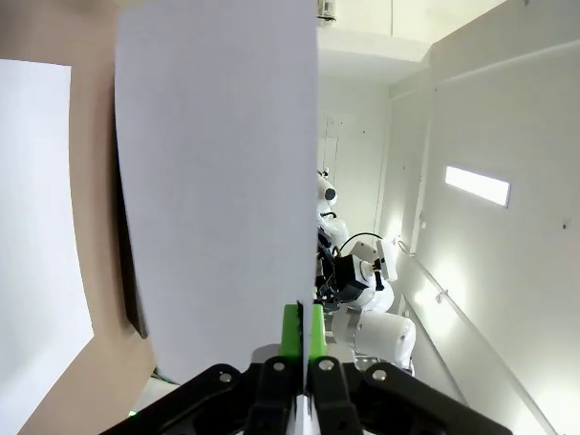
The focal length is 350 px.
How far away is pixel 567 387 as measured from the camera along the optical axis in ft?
4.353

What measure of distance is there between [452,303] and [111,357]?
3.096 meters

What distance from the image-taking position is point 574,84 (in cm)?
142.6

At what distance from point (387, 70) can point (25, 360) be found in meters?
4.863

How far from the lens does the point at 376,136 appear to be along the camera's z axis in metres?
5.070

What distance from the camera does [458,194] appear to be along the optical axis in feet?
9.805

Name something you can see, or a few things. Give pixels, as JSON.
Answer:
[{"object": "held sheet", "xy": [220, 176]}]

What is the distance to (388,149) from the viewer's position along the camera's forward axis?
5.116 meters

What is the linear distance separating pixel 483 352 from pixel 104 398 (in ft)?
9.025

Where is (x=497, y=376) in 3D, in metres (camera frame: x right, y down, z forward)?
(1.544, 1.188, 2.050)

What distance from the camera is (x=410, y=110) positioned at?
4190mm

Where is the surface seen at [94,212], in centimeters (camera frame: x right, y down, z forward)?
(-23.7, -0.5, 37.0)

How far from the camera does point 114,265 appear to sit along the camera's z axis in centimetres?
42.7

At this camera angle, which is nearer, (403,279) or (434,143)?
(434,143)

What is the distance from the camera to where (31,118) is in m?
0.234

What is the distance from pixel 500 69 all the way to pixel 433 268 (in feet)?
6.886

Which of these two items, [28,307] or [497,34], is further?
[497,34]

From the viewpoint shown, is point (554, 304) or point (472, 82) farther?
point (472, 82)
